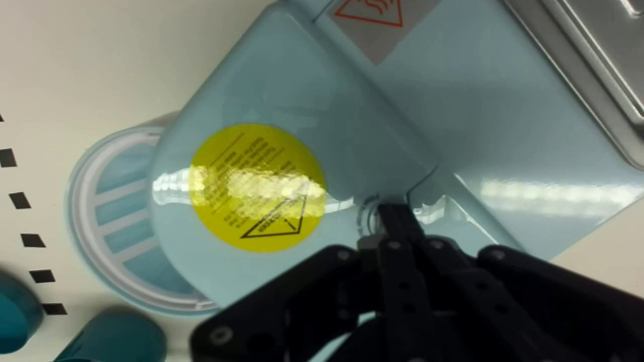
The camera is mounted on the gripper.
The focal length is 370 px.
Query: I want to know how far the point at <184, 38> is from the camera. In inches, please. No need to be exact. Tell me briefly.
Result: I'd estimate 14 inches.
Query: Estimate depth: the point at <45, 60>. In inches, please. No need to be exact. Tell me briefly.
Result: 14 inches from the camera.
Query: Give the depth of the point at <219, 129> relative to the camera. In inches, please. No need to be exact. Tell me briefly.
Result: 6 inches or so.
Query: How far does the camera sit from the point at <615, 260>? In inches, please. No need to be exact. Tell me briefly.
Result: 16 inches or so.
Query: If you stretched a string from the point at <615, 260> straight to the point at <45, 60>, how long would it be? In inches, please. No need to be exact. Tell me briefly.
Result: About 24 inches apart.
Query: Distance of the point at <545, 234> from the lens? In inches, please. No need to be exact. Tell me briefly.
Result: Looks like 7 inches.
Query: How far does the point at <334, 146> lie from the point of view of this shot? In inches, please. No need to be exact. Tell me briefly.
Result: Roughly 6 inches.
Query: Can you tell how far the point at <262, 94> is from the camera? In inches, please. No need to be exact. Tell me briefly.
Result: 6 inches or so.
